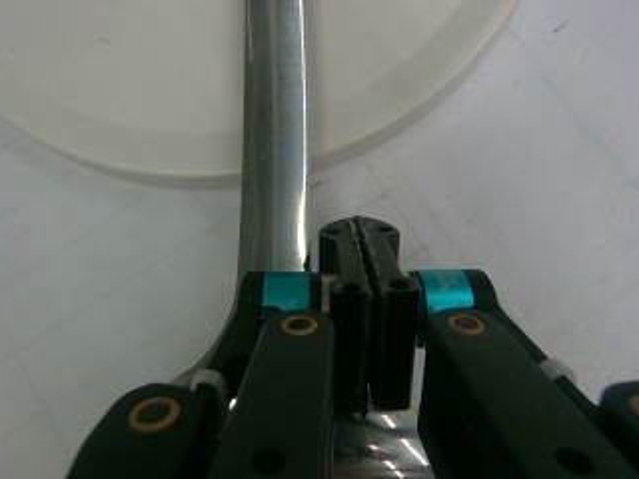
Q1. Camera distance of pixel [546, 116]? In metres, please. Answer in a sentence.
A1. The distance from the camera to pixel [546, 116] is 0.129 metres.

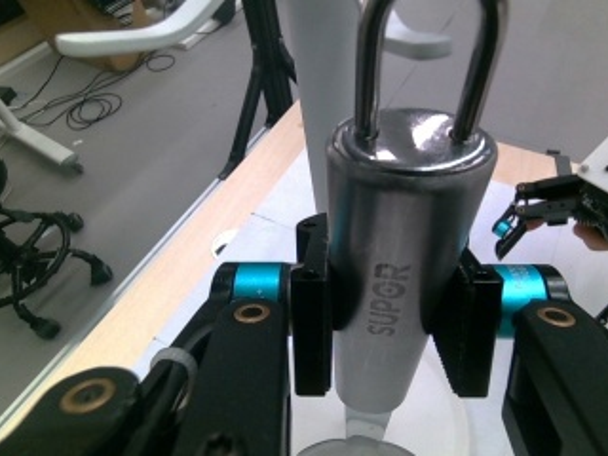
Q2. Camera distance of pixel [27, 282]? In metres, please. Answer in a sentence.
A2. The distance from the camera to pixel [27, 282] is 1.269 metres.

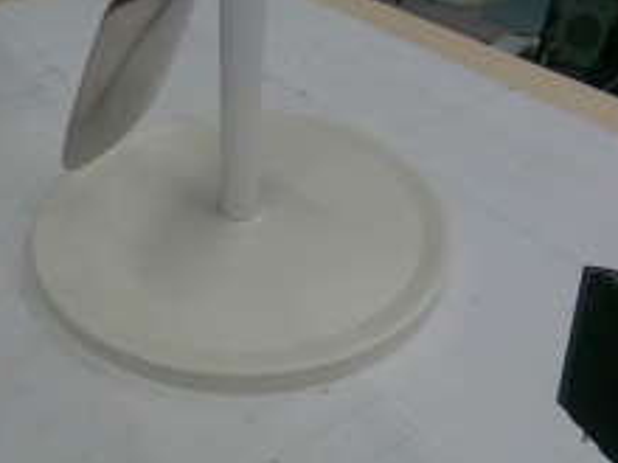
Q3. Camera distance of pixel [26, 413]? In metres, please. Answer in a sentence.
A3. The distance from the camera to pixel [26, 413] is 0.219 metres.

